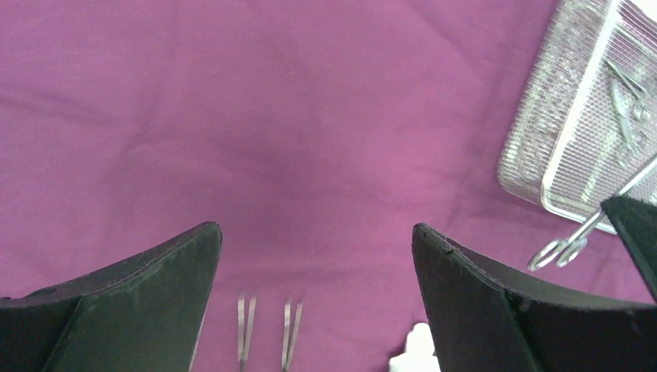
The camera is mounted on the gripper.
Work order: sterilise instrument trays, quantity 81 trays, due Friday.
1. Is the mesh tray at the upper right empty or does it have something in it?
It has at least one metal instrument in it.
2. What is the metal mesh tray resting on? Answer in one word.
Cloth
3. From this vantage point, how far off is the cloth seen at (x=310, y=139) (inches)?
About 11.8 inches from the camera.
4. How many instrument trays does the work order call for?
81 trays
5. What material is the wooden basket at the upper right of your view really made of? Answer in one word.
Metal
6. Left/right offset of the cloth seen at (x=310, y=139) with respect to the end effector (inches)?
Close to 0.4 inches to the left.
